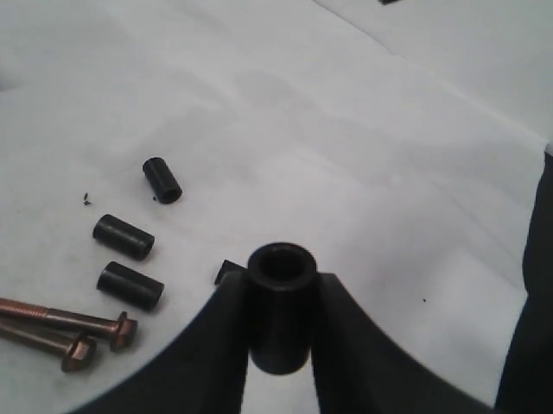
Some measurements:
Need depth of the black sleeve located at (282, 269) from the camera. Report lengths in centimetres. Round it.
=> ~11 centimetres
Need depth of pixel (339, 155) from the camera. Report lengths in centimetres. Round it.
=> ~42 centimetres
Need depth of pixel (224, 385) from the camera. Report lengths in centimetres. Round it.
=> ~7 centimetres
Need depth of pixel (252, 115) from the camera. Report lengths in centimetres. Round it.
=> ~42 centimetres
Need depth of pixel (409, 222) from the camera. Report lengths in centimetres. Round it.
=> ~38 centimetres
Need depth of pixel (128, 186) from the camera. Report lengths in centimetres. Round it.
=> ~31 centimetres
